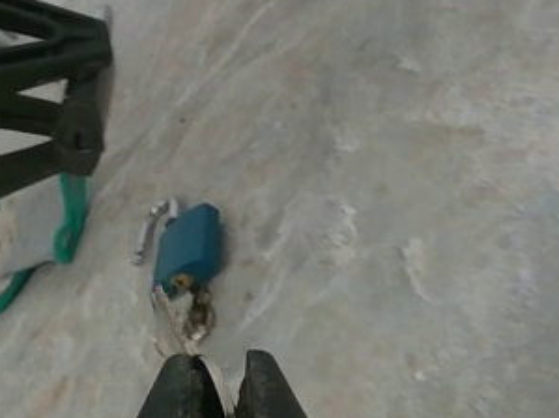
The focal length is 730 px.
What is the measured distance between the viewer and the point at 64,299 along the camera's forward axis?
421 millimetres

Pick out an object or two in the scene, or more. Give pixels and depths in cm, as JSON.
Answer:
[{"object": "blue padlock", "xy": [191, 239], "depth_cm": 32.7}]

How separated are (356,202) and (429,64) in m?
0.063

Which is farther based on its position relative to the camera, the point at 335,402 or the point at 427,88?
the point at 427,88

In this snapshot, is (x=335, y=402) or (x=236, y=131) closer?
(x=335, y=402)

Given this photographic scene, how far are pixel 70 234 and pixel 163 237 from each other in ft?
0.378

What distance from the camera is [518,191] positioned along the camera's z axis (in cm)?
23.7

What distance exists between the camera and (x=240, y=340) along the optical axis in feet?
0.971

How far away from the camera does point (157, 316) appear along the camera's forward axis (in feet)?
1.120

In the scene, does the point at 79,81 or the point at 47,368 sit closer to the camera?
the point at 79,81

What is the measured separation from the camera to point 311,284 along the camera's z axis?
11.15 inches

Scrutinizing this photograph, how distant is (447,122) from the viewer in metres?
0.272

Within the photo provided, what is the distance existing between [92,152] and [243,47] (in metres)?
0.233

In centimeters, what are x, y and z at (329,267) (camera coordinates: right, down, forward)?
(1.8, 2.1, 28.0)

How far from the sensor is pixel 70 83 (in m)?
0.183

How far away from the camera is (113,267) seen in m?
0.398

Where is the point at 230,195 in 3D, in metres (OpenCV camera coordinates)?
(-0.024, -0.007, 0.351)

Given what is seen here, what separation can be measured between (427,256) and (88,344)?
0.201 metres
